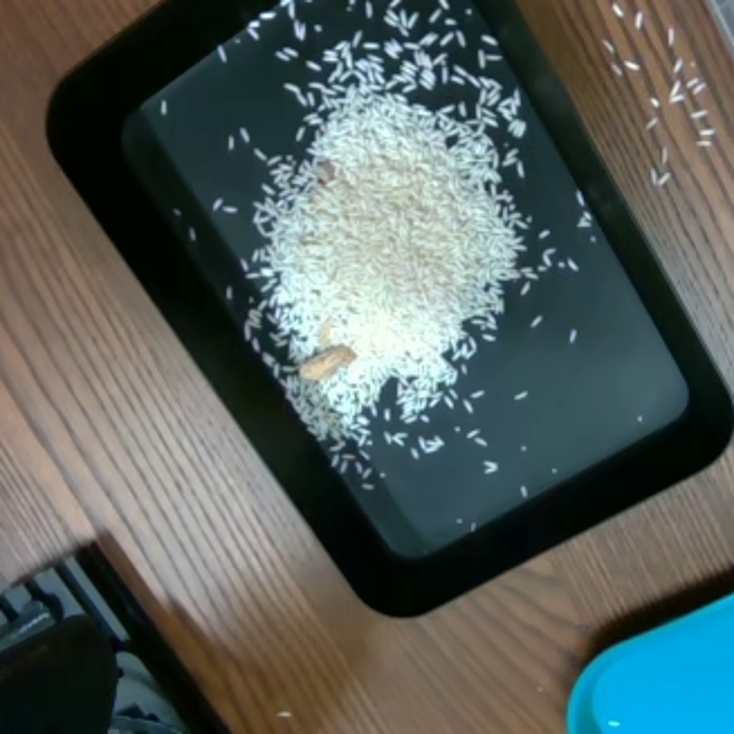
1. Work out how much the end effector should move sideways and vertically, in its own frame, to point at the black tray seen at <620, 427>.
The sideways and vertical offset from the gripper's axis to the black tray seen at <620, 427> is 7.3cm to the right and 9.2cm down.
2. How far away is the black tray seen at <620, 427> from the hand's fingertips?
The fingertips are 26.3cm from the black tray seen at <620, 427>.
